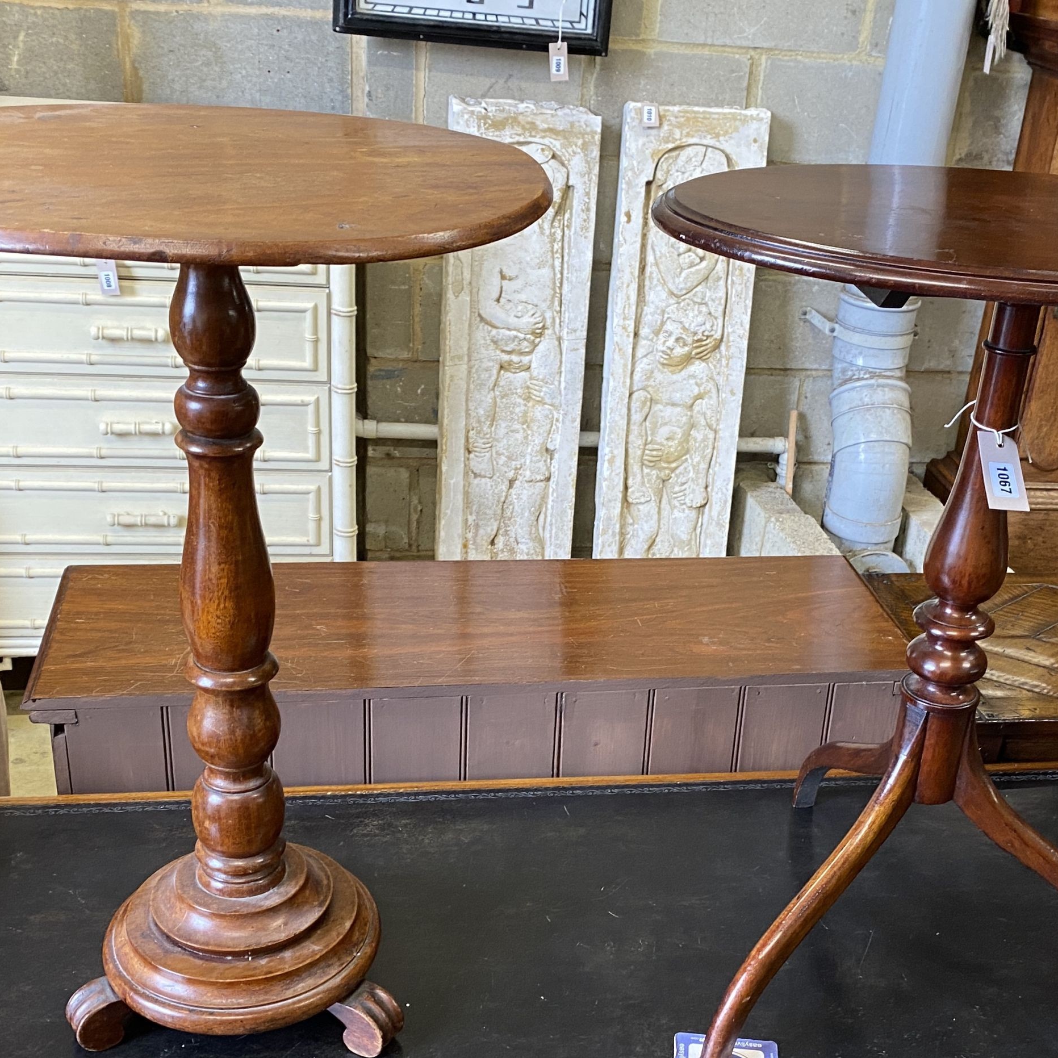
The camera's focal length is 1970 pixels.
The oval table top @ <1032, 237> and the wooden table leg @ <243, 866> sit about 2.6 feet from each other.
